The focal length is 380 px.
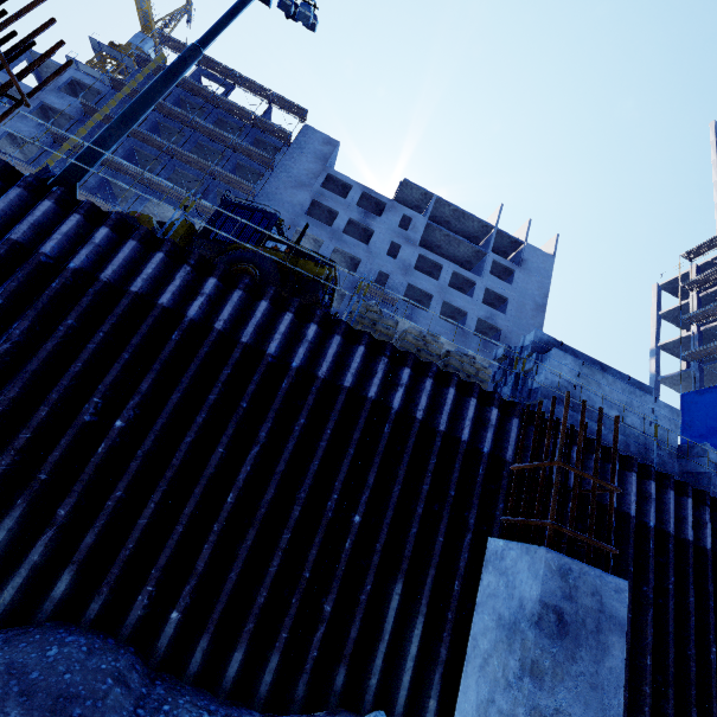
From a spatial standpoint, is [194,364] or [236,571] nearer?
[236,571]

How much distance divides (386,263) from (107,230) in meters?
32.5

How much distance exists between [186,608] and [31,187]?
7.37m

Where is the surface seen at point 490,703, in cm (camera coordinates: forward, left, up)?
(216, -76, -198)

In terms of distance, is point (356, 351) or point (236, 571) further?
point (356, 351)

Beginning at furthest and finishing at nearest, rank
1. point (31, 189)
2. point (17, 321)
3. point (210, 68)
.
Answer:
point (210, 68), point (31, 189), point (17, 321)

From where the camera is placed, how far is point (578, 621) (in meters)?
2.16

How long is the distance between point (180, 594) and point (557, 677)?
5.10 m

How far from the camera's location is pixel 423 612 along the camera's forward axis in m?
6.07

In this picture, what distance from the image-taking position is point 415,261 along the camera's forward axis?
1523 inches

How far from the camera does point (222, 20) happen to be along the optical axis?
10229 mm

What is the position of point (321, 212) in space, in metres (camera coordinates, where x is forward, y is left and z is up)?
(39.82, 3.79, 15.32)

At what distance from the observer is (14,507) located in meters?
5.18

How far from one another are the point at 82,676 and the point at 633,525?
9.29 m

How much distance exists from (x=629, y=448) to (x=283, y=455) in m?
8.31

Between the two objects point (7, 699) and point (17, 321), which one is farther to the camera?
point (17, 321)

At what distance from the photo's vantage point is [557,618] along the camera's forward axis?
7.01ft

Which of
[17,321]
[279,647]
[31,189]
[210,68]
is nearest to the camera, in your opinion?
[279,647]

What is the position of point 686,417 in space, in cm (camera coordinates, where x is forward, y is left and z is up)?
(3035, -2673, -479)

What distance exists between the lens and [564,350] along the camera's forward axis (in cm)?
1039

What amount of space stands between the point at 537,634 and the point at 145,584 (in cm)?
529

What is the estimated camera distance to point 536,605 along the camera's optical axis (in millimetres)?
2153

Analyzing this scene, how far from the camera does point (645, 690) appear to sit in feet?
21.7
